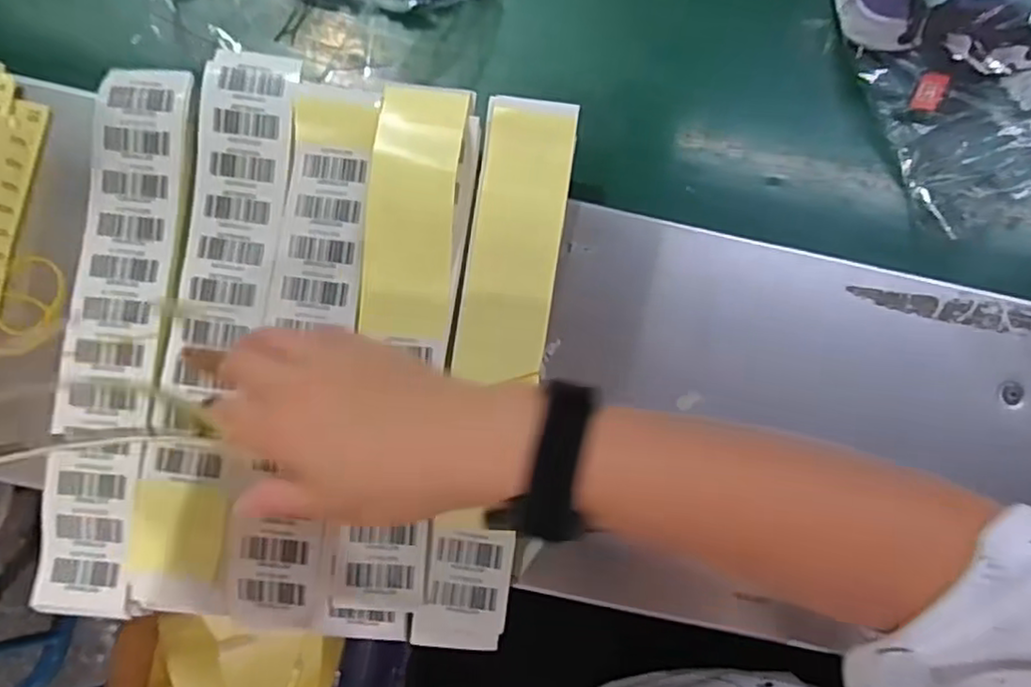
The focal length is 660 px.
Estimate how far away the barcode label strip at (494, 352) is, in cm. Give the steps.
Endpoints: (536, 101), (452, 648)
True size ~ 33.1 cm
Size in the image = sqrt((536 - 452)**2 + (648 - 101)**2) = 553 px
Depth = focal length * true size / size in the image = 660 * 33.1 / 553 = 39.5 cm
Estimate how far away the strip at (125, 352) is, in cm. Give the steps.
Endpoints: (150, 70), (87, 617)
True size ~ 32.1 cm
Size in the image = sqrt((150 - 87)**2 + (617 - 70)**2) = 551 px
Depth = focal length * true size / size in the image = 660 * 32.1 / 551 = 38.5 cm
